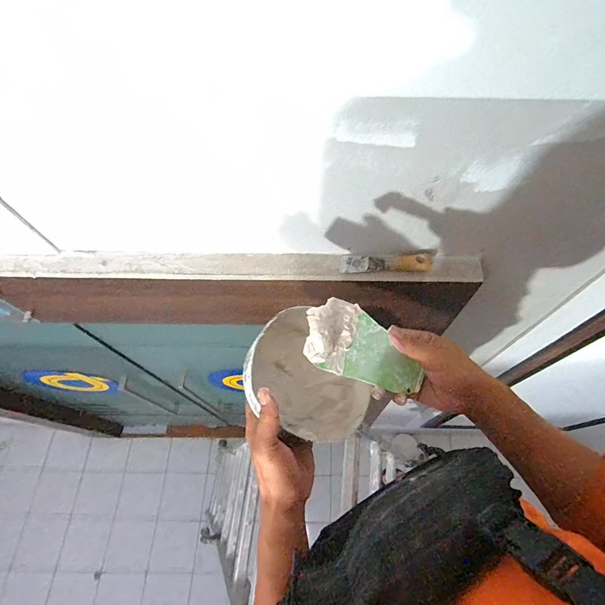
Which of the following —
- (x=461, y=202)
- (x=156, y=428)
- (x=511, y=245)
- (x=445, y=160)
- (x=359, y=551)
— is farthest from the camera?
(x=156, y=428)

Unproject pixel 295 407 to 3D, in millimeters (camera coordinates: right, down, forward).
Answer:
(-7, 136, 455)

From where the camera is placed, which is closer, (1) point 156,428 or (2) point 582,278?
(2) point 582,278

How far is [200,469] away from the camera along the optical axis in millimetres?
2417

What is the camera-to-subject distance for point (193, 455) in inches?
96.76

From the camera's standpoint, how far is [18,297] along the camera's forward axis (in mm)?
773

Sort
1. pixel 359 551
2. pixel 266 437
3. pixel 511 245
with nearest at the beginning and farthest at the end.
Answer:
pixel 359 551 < pixel 266 437 < pixel 511 245

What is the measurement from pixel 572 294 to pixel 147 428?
2.645m

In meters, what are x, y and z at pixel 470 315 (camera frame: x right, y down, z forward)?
(0.451, 0.034, 0.910)

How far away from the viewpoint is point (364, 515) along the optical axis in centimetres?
31.1

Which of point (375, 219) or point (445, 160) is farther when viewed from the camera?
point (375, 219)

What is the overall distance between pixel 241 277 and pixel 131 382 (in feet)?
4.222

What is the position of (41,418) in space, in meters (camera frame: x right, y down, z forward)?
(-1.490, 0.670, 2.129)

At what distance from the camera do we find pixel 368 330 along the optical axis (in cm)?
39.6

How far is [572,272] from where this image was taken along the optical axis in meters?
0.676

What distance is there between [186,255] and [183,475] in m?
2.180

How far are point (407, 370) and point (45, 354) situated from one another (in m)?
1.592

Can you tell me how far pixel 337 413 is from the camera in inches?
18.40

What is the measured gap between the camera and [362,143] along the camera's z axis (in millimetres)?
438

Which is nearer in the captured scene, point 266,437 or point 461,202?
point 266,437

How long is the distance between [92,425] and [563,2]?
281.3cm

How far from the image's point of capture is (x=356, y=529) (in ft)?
1.002

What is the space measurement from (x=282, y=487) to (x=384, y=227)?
404mm
